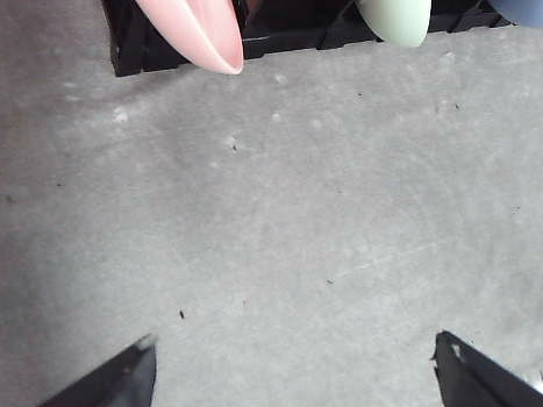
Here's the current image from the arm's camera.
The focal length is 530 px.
**For the fingertips to meet the rack at (288,4), what sideways, vertical and forward/back shift is required, in centimeters?**
Left by 0.7 cm, then up by 8.7 cm, then forward by 33.1 cm

